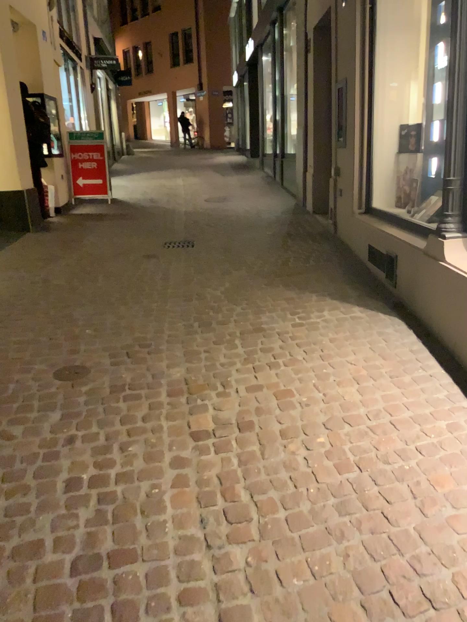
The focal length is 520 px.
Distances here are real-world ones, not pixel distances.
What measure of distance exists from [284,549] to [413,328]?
1.99 metres

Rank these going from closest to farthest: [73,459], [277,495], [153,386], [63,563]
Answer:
[63,563]
[277,495]
[73,459]
[153,386]

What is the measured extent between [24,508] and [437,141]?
3832 mm

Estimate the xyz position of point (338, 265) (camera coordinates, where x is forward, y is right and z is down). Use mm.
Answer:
(4762, 972, -362)

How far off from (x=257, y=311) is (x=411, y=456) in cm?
187

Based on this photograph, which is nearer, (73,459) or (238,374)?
(73,459)

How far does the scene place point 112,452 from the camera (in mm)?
2266

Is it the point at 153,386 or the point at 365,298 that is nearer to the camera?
the point at 153,386

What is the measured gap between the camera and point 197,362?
3.09 m

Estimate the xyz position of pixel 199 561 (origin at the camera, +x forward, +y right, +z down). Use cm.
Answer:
(170, -11, 85)

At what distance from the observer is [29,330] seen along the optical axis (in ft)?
11.7

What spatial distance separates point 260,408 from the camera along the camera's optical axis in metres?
2.57

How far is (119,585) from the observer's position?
1.61 m

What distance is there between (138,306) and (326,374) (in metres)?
1.76

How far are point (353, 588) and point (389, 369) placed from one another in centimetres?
143

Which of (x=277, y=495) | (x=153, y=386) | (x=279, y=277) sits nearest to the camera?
(x=277, y=495)

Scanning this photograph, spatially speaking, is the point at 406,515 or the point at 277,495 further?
the point at 277,495

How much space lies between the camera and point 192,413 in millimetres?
2564

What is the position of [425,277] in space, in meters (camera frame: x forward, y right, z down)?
(3.18, 1.19, -0.17)

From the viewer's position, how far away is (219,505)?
1948mm

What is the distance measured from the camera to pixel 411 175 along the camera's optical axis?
4.46 meters

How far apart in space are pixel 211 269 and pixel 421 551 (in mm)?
3479

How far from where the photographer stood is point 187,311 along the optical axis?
3.90m
